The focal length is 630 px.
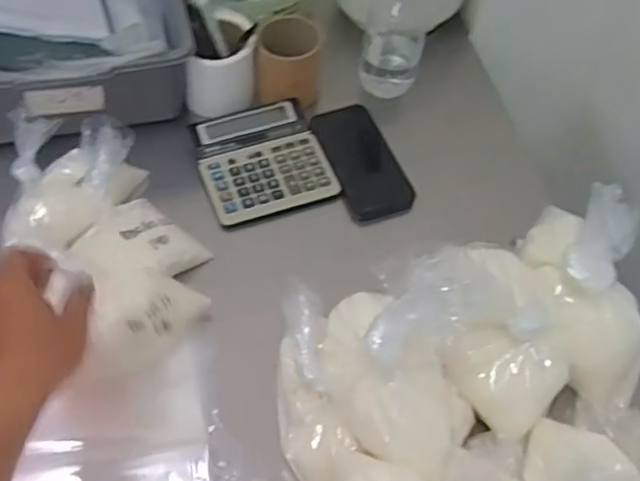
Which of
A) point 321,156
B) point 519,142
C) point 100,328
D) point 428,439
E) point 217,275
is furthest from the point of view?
point 519,142

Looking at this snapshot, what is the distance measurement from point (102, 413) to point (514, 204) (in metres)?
0.66

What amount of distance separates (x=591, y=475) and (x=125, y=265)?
0.43m

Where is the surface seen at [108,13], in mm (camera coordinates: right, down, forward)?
(-295, -315, 875)

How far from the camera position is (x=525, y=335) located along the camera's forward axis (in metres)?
0.56

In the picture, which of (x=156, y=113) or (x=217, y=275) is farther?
(x=156, y=113)

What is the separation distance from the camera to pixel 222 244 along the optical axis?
0.72 m

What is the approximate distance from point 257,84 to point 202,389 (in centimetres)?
42.9

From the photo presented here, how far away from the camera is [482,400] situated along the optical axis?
576mm

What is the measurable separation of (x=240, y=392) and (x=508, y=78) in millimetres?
712

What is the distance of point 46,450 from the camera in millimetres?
534

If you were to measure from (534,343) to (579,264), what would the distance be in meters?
0.08

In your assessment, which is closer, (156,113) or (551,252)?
(551,252)

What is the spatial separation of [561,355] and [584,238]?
10.4 centimetres

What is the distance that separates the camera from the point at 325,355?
1.837 ft

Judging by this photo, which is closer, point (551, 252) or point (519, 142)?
point (551, 252)

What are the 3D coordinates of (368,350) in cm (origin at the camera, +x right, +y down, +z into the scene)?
(3.8, 8.9, 50.8)

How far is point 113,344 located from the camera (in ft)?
1.88

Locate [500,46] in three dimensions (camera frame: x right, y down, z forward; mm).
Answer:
(278, -302, 1057)

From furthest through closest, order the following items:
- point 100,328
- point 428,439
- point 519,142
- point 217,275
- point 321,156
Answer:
point 519,142, point 321,156, point 217,275, point 100,328, point 428,439

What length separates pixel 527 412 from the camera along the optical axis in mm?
554

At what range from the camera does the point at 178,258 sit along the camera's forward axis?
2.220ft

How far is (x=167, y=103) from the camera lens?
2.812 ft
